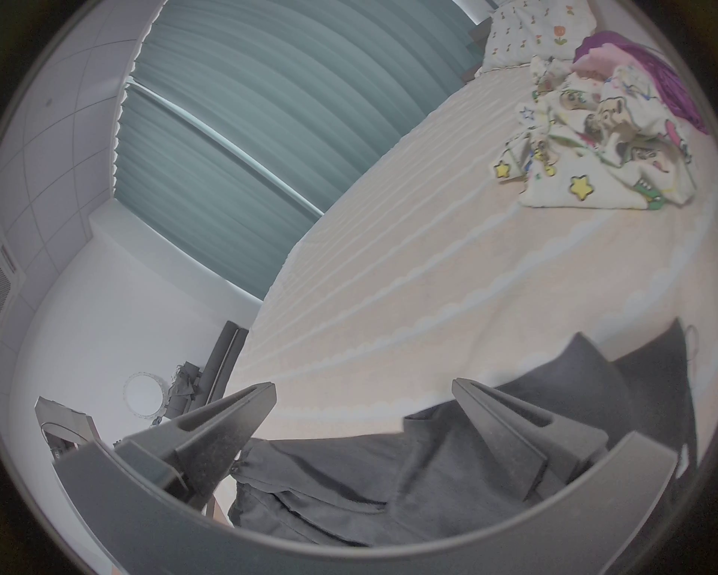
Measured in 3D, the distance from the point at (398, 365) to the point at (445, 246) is 149 millimeters.
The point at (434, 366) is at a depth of 155 millimeters.
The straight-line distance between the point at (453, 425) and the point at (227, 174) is 1907 millimeters.
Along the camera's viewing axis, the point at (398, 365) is 185 millimeters out.
